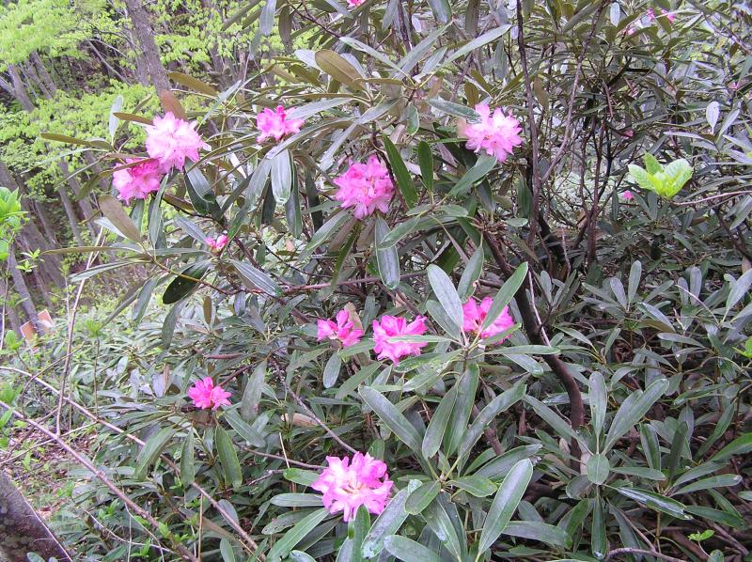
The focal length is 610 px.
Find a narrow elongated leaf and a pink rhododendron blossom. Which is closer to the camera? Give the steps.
Narrow elongated leaf: pixel (505, 503), depth ≈ 80.1 cm
Pink rhododendron blossom: pixel (353, 485), depth ≈ 92.7 cm
Depths: 80.1 < 92.7
Closer to the camera: narrow elongated leaf
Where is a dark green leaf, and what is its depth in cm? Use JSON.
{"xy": [400, 173], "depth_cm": 101.7}
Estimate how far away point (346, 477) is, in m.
0.932
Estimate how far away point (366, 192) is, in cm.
111.0
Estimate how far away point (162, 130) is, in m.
1.116
